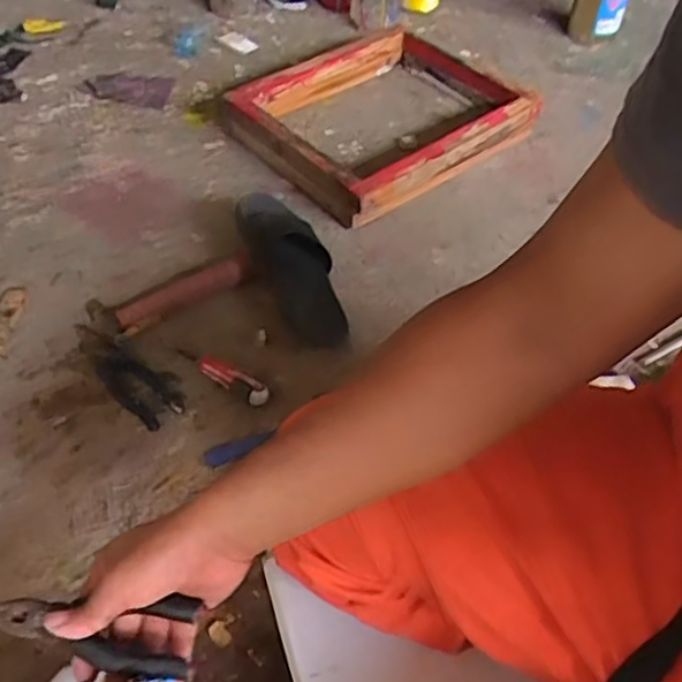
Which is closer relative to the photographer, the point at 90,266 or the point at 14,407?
the point at 14,407

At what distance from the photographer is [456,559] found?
21.64 inches

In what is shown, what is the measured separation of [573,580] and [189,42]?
1.173m

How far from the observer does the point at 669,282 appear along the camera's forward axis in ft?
1.201

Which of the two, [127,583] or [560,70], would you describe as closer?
[127,583]

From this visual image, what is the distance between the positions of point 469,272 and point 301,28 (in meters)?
0.658

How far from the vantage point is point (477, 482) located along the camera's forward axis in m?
0.531

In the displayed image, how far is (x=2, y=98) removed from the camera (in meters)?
1.210

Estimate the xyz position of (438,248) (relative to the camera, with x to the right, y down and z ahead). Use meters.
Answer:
(0.142, -0.135, 1.051)

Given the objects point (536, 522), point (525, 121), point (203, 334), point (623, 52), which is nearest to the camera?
point (536, 522)

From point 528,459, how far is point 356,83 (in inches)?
36.88

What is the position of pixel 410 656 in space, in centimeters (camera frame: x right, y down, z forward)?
(6.2, 27.9, 63.9)

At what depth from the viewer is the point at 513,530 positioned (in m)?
0.530

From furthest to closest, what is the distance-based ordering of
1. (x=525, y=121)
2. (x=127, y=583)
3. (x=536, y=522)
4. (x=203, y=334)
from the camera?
(x=525, y=121) → (x=203, y=334) → (x=536, y=522) → (x=127, y=583)

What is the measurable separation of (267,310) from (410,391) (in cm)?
52.9

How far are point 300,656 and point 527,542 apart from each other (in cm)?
25.1

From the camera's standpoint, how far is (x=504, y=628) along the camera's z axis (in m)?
0.551

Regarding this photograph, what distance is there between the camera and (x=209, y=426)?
86.7cm

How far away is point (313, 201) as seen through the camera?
1102mm

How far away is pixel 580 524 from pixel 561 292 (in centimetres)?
20.2

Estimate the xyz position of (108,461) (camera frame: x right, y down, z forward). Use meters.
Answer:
(-0.267, 0.138, 0.830)

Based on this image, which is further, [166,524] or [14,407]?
[14,407]

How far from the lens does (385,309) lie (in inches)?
39.08
